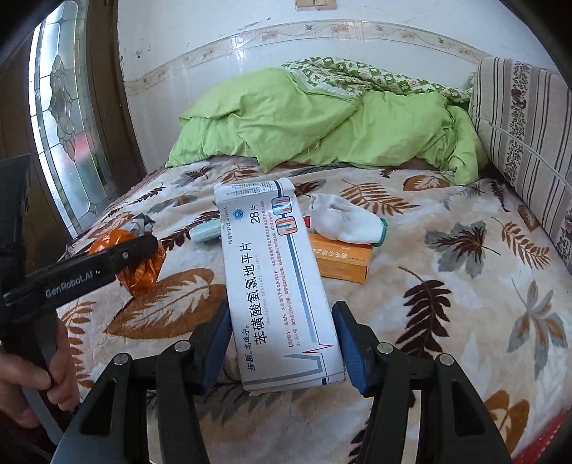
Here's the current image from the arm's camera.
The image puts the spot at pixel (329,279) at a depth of 24.2 centimeters.
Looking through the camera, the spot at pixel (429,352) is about 14.6 centimeters away.
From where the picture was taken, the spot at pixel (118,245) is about 13.1 centimeters away.
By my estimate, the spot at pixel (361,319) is 19.2 centimeters from the camera.
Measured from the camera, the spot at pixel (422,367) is 6.4 centimeters away.
